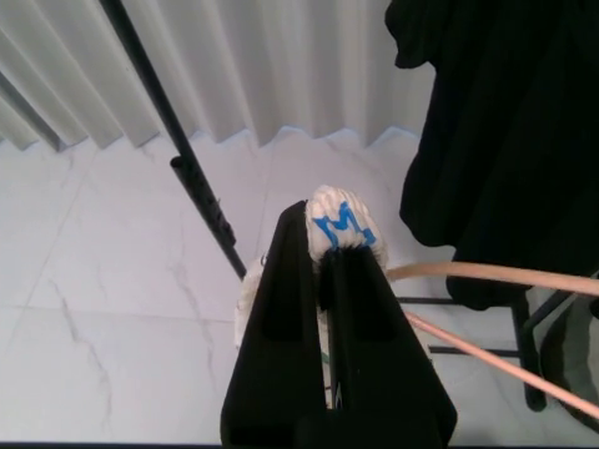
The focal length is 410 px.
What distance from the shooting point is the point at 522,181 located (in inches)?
21.16

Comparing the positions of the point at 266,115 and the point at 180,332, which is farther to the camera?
the point at 266,115

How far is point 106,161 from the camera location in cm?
165.3

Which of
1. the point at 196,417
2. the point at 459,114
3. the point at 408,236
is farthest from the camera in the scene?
the point at 408,236

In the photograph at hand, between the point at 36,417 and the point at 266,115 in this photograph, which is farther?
the point at 266,115

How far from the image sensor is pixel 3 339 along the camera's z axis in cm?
128.7

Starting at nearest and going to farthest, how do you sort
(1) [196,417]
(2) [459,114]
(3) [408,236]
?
(2) [459,114]
(1) [196,417]
(3) [408,236]

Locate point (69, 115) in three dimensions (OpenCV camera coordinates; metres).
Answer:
(-0.936, -0.444, 1.583)

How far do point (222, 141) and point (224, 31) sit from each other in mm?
498

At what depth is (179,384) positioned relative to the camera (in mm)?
1152

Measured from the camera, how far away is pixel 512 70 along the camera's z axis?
0.494m

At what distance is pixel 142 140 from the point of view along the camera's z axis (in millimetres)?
1677

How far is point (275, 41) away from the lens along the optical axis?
4.317ft

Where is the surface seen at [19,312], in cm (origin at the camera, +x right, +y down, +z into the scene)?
(-97.2, 30.6, 133.3)

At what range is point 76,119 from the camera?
1.561 meters

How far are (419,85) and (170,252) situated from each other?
1012 millimetres

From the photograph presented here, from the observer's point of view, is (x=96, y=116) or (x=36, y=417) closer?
(x=36, y=417)

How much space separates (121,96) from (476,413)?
1.551m

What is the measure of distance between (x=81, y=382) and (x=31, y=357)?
0.215 m

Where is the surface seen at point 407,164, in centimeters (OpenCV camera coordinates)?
(38.8, -21.8, 148.2)

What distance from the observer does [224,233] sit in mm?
802

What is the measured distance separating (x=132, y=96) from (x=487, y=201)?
52.99 inches

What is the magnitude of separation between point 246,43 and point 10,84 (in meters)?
0.927
